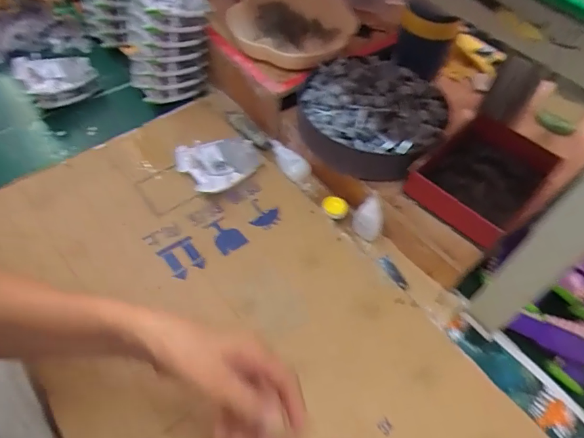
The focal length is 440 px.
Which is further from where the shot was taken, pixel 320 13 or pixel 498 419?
pixel 320 13

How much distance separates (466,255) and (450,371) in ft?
0.46

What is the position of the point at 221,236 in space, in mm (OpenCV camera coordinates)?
(-93, 23, 590)

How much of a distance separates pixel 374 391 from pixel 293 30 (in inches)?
21.95

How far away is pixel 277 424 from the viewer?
0.37 meters

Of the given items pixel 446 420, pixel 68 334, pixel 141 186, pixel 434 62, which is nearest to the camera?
pixel 68 334

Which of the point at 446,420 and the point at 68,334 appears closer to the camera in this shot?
the point at 68,334

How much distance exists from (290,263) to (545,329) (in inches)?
12.93

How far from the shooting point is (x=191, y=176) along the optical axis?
0.64 meters

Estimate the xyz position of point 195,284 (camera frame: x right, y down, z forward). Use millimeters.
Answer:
(-118, 80, 544)

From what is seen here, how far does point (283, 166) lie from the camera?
66.4cm

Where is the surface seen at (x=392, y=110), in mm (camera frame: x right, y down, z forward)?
(142, -154, 627)

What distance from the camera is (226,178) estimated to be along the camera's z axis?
61.8 cm

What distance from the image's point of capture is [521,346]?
0.53 m

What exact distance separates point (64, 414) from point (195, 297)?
0.576 ft

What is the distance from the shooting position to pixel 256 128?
71.1 cm

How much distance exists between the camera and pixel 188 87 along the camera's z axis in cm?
73.4

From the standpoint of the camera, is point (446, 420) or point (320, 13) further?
point (320, 13)

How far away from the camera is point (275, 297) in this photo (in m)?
0.53

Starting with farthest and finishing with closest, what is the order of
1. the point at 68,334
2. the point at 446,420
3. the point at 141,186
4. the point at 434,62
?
the point at 434,62 > the point at 141,186 > the point at 446,420 > the point at 68,334

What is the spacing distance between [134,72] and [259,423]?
597mm

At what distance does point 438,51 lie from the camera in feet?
2.29

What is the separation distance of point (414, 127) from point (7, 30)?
719mm
